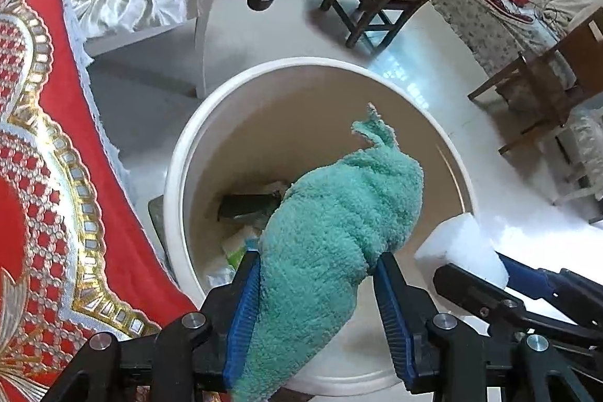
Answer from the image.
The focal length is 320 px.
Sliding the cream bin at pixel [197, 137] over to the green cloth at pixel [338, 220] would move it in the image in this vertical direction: down.
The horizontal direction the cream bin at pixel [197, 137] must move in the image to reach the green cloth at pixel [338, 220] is right.
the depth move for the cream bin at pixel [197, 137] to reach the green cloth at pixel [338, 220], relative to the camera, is closer
